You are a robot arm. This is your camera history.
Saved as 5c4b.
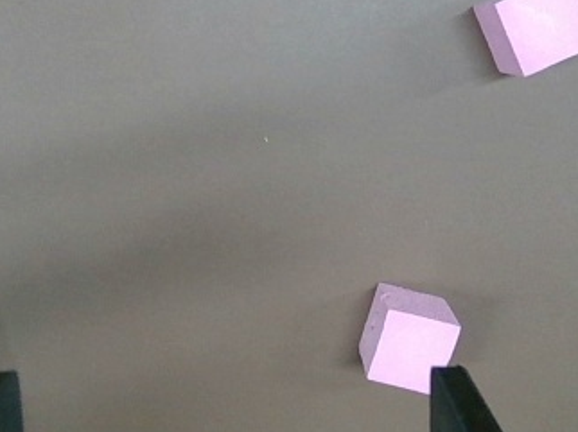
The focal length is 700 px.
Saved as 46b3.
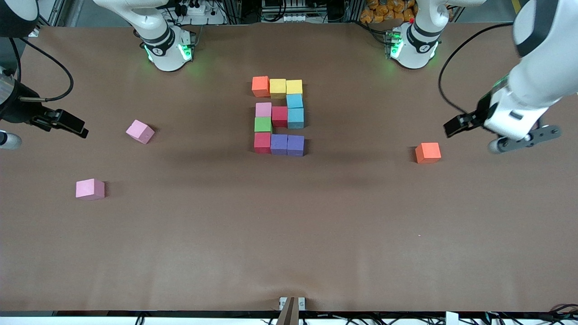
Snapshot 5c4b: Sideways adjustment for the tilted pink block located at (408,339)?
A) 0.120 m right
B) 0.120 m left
A)

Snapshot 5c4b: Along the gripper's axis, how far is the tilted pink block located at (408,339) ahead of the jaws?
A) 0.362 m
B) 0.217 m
A)

